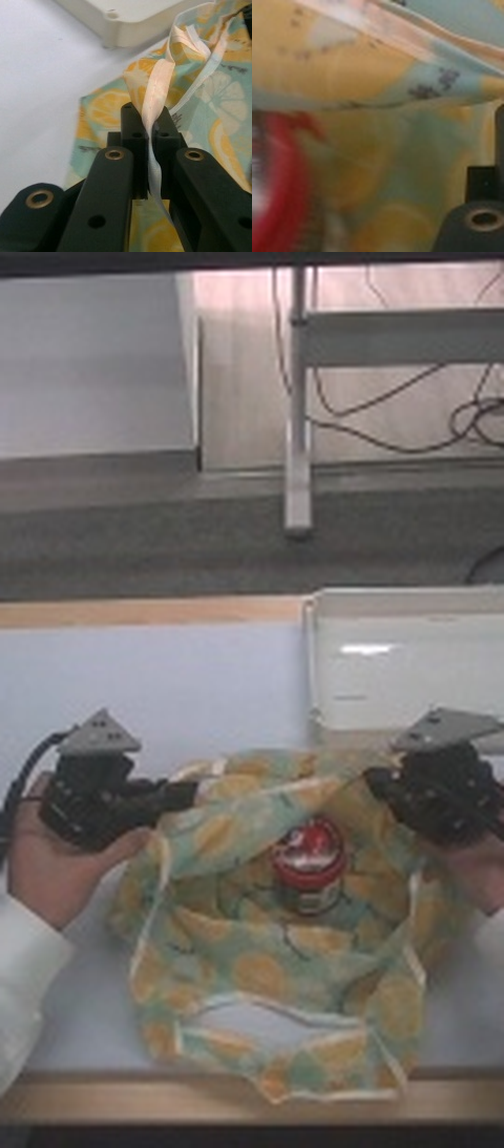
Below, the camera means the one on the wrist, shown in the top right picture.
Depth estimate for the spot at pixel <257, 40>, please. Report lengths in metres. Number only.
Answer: 0.119
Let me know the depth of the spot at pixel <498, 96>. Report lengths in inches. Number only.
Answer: 4.2
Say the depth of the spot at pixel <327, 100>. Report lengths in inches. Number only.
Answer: 4.7
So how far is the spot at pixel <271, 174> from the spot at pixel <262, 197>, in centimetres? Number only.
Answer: 0.5
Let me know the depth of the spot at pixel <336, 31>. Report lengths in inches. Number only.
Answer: 4.6
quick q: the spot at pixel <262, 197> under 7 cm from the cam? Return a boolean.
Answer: False
